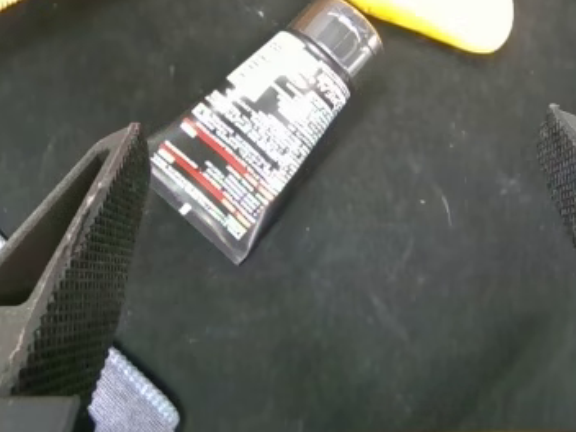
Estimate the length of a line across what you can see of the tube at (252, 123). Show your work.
Actual size ≈ 13.0 cm
Endpoints: (185, 216), (342, 1)
Size in the image = √((342 - 185)² + (216 - 1)²) = 266 px
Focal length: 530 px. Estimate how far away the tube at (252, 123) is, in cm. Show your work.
Distance from the camera = focal length × actual size / size in the image = 530 × 13.0 / 266 = 25.9 cm
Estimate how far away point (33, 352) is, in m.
0.07
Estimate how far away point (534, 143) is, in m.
0.31
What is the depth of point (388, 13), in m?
0.29
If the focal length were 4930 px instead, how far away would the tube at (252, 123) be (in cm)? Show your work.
Distance from the camera = focal length × actual size / size in the image = 4930 × 13.0 / 266 = 240.9 cm
